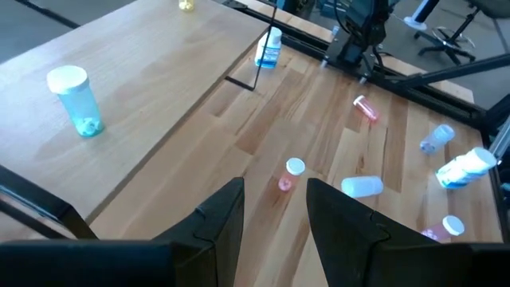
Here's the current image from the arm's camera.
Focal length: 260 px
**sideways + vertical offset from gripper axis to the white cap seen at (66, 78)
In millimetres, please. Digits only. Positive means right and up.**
[-155, 37]

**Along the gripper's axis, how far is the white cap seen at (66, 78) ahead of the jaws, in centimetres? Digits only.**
10.3

